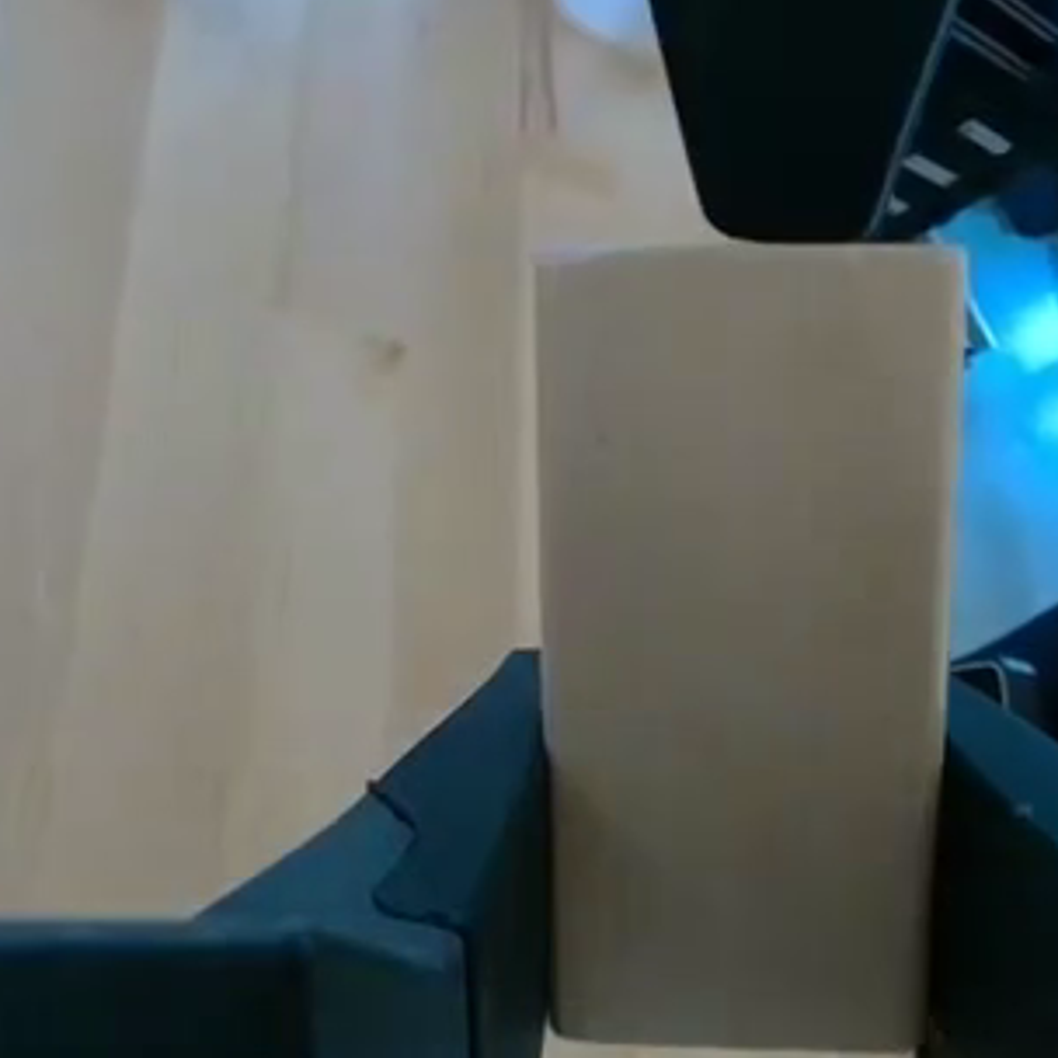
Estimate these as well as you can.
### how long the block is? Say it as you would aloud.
six centimetres

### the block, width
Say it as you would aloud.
three centimetres

